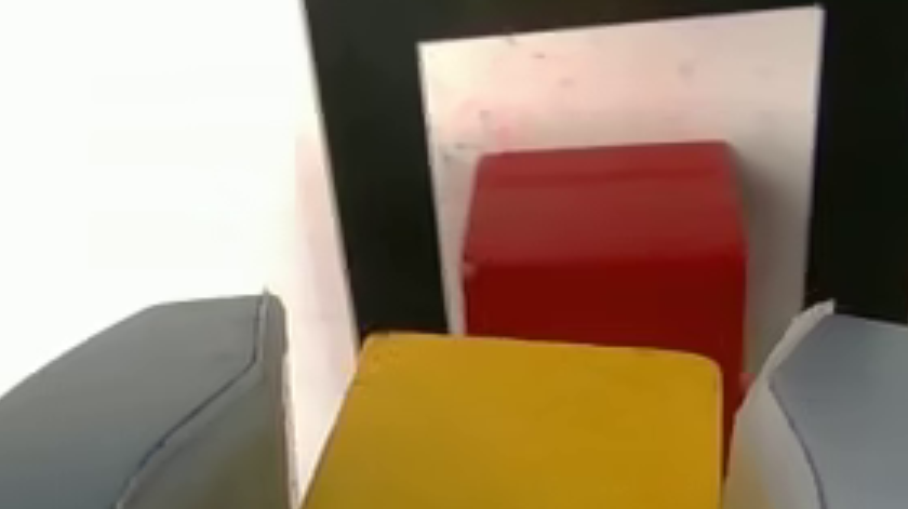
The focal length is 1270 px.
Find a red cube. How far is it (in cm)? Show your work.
Pixel: (614, 244)
Edge pixels: (465, 277), (744, 277)
Apparent size = 744 - 465 = 279 px
True size ≈ 3.9 cm
Depth = focal length * true size / apparent size = 1270 * 3.9 / 279 = 17.8 cm
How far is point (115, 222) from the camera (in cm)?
23.6
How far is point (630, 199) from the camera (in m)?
0.19
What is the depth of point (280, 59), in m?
0.21
